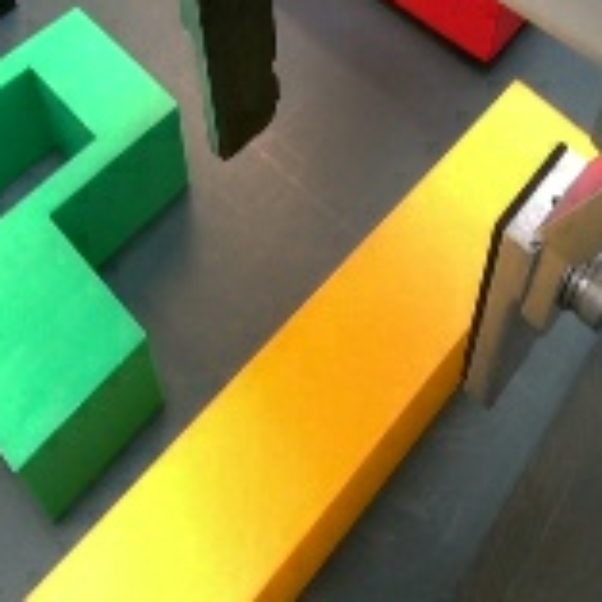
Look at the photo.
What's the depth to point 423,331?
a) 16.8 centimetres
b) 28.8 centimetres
a)
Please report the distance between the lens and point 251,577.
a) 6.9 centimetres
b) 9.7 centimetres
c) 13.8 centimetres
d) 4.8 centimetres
c)
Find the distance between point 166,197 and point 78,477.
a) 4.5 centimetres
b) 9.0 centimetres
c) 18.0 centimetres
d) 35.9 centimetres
b)
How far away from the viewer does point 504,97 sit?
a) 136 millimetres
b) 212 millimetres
b)
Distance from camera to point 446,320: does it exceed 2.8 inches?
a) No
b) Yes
b)
